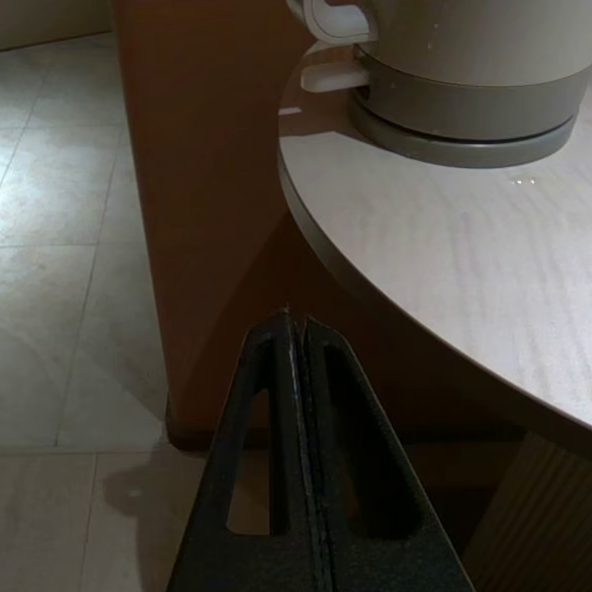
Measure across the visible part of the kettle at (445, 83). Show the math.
Actual span ≈ 15.5 cm
Endpoints: (303, 83), (586, 83)
Apparent span = 586 - 303 = 283 px
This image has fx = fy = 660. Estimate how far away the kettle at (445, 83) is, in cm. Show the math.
Distance from the camera = focal length × actual span / apparent span = 660 × 15.5 / 283 = 36.1 cm
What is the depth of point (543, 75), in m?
0.34
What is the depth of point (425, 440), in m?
1.08
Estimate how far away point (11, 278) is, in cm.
136.8
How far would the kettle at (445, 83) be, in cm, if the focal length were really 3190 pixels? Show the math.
Distance from the camera = focal length × actual span / apparent span = 3190 × 15.5 / 283 = 174.7 cm
